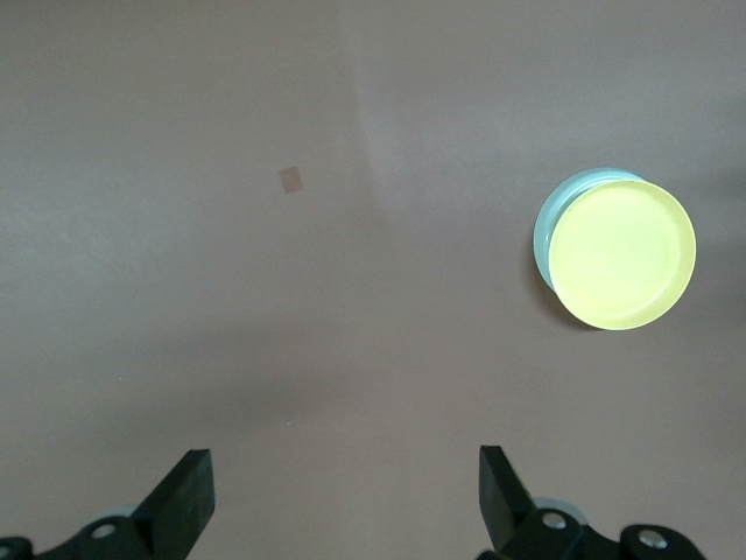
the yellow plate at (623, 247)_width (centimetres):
18.0
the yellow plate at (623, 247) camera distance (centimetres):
56.5
